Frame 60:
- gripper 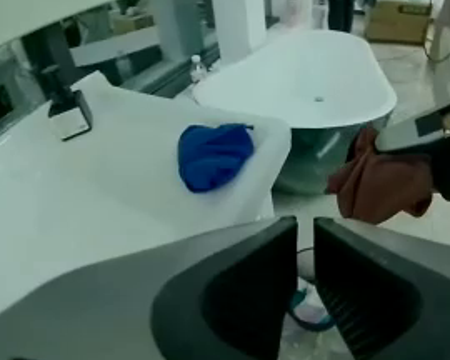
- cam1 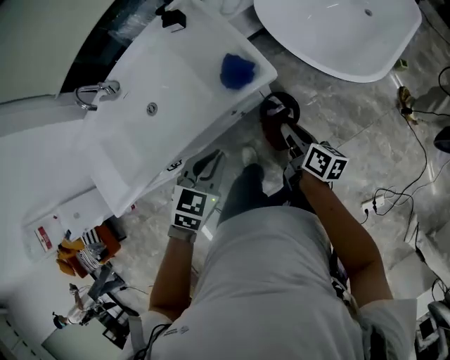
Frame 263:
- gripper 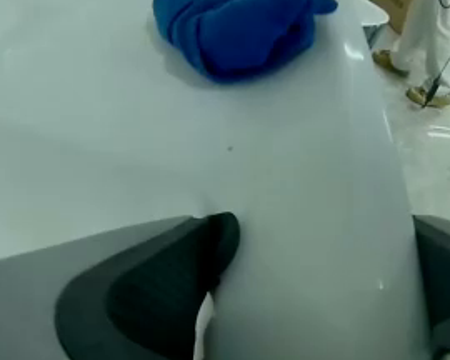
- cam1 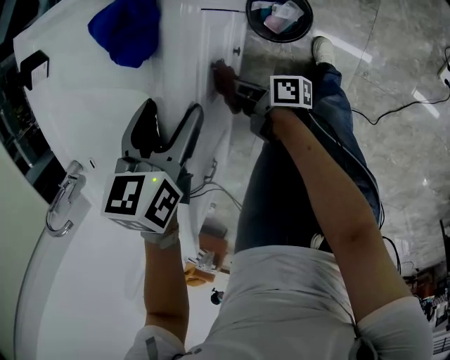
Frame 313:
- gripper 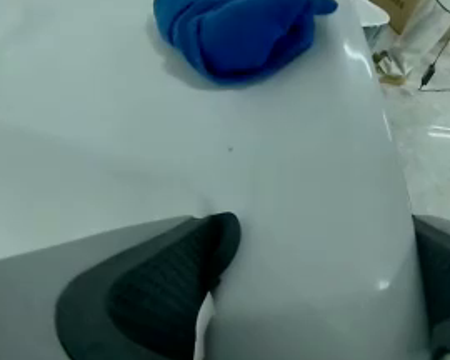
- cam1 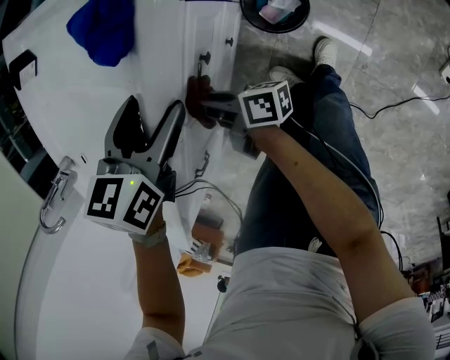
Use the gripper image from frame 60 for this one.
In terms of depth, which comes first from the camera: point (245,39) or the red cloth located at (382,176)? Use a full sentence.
When point (245,39) and the red cloth located at (382,176) are compared by distance to the camera, the closer is the red cloth located at (382,176).
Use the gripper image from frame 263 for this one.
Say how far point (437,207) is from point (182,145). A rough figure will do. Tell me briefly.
Straight-line distance, point (437,207) to point (182,145): 1129 millimeters.
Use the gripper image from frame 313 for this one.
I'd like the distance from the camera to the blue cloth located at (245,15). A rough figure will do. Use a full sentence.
The camera depth at the blue cloth located at (245,15) is 101 millimeters.
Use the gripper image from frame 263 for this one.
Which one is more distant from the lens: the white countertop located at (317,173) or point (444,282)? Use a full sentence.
As for the white countertop located at (317,173) and point (444,282), the farther away is the white countertop located at (317,173).
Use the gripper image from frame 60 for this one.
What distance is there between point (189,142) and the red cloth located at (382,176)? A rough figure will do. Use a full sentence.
The distance of point (189,142) from the red cloth located at (382,176) is about 254 millimeters.
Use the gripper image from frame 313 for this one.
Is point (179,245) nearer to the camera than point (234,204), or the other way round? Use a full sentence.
Between point (234,204) and point (179,245), the one closer to the camera is point (179,245).
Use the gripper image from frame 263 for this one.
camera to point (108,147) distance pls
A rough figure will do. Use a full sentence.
Along the camera's viewing axis, point (108,147) is 127 millimeters out.
